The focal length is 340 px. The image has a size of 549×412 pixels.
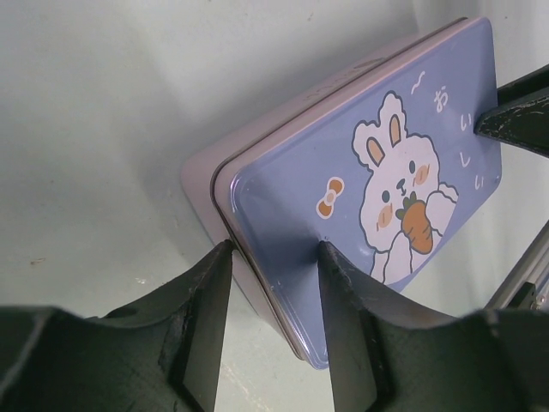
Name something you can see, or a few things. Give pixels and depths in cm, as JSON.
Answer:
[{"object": "rabbit-printed tin", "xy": [369, 196], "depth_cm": 15.9}, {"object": "white rabbit", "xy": [399, 184], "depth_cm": 17.0}, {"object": "blue rectangular metal tin", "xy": [283, 196], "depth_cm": 13.0}]

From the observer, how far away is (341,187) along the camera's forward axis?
148 millimetres

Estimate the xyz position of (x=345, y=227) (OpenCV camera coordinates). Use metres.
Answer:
(0.031, 0.008, 0.153)

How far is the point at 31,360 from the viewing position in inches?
1.37

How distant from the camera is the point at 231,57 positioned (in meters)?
0.16

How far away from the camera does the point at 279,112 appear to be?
165mm

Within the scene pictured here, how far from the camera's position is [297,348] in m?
0.15

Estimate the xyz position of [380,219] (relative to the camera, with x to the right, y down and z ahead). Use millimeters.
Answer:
(51, 5, 167)

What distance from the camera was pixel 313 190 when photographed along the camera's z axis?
138 mm

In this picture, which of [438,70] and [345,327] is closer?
[345,327]

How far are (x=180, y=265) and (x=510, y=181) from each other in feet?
1.17

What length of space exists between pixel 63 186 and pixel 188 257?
63 mm

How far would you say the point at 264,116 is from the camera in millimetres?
171

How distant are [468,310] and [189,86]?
1.194ft

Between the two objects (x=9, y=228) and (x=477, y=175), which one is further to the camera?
(x=477, y=175)

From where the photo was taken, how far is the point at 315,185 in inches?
5.45

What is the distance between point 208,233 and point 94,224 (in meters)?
0.05

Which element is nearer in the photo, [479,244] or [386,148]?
[386,148]
